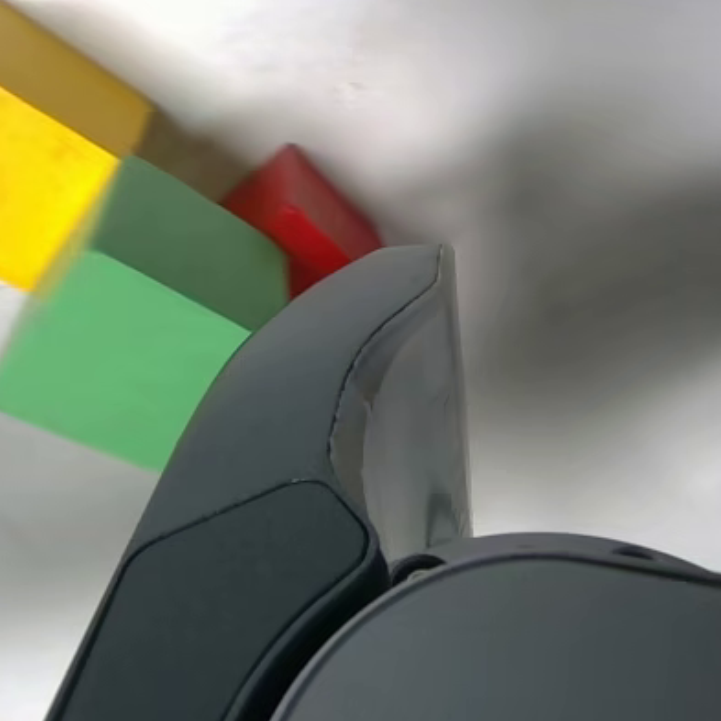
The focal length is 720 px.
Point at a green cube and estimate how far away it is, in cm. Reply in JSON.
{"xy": [164, 281], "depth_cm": 12.4}
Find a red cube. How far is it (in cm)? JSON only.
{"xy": [287, 199], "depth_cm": 16.5}
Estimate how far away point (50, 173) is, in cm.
14.5
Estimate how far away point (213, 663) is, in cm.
6.1
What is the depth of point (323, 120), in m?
0.192
